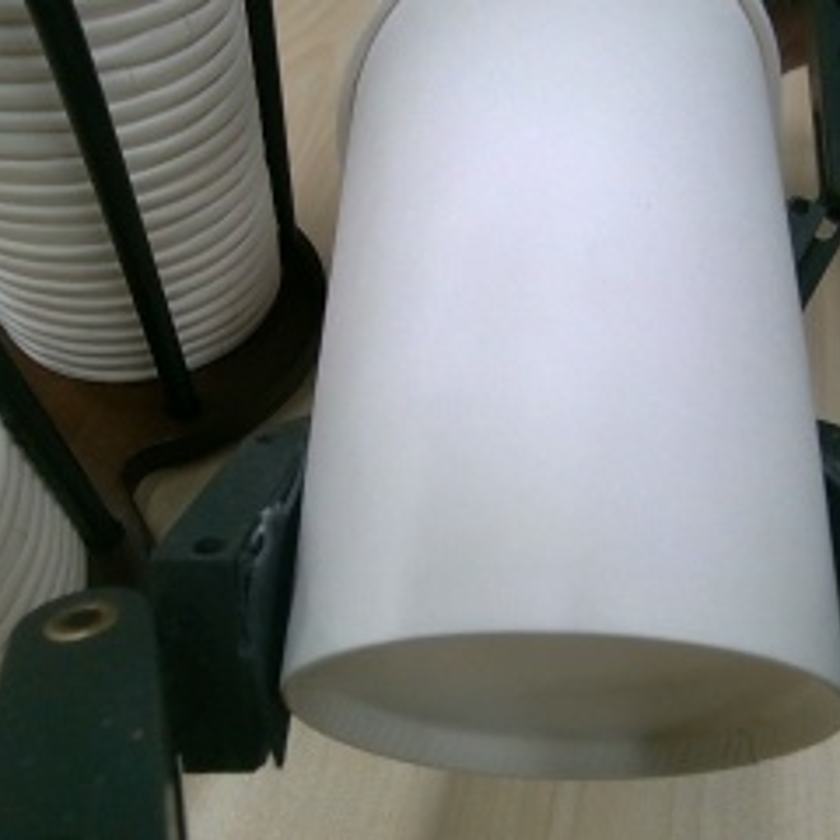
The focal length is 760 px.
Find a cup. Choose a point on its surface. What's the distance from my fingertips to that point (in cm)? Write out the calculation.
Where the fingertips would meet: pixel (545, 464), depth ≈ 11.2 cm
Cup: pixel (565, 379), depth ≈ 6.3 cm
Forward = object depth - fingertip depth = 6.3 - 11.2 = -4.9 cm
Right of the fingertips ≈ -0.3 cm
Down from the fingertips ≈ -1.0 cm
Total distance = sqrt(forward^2 + right^2 + down^2) = sqrt((-4.9)^2 + (-0.3)^2 + (-1.0)^2) = 5.0 cm
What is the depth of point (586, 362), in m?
0.063
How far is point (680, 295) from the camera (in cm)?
6.7
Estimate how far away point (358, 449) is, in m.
0.069
